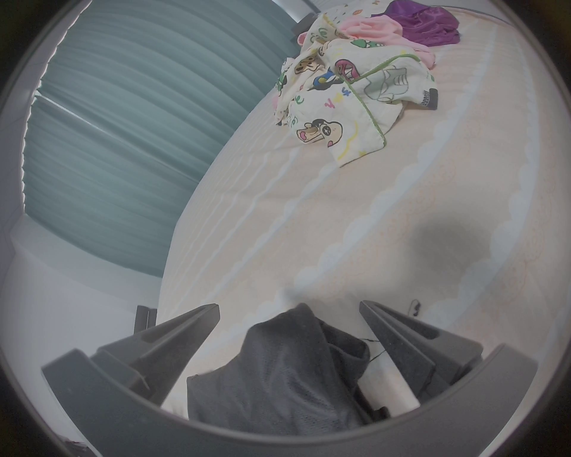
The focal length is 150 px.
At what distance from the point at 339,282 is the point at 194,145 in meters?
1.514

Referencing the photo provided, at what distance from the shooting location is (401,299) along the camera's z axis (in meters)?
0.071

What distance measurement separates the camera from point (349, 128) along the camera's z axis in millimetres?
125

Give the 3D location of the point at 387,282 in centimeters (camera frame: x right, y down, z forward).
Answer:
(6.3, 3.2, 8.1)

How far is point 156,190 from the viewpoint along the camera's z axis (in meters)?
1.196

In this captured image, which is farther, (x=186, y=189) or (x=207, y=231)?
(x=186, y=189)

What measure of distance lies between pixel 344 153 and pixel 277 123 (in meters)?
0.254

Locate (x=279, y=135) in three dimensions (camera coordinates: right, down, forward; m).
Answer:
(-0.011, -0.189, 0.284)

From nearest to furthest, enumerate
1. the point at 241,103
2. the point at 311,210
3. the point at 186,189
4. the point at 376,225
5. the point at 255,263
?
the point at 376,225 < the point at 311,210 < the point at 255,263 < the point at 241,103 < the point at 186,189

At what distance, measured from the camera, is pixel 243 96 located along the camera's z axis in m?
1.009

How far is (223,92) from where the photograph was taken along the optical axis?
93.4 centimetres

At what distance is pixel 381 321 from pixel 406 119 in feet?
0.560

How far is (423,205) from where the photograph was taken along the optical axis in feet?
0.260

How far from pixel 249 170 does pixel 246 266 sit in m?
0.218

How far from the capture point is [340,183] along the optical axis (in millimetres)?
136

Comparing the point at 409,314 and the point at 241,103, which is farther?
the point at 241,103

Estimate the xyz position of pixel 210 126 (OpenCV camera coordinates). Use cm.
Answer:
(-62.8, -86.0, 107.7)

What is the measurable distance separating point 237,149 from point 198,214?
0.278m

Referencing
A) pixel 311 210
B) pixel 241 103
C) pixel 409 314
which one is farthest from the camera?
pixel 241 103

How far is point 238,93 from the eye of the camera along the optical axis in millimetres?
981

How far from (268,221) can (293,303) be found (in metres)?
0.103

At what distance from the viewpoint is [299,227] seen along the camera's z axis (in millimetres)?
151

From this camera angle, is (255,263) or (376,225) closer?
(376,225)
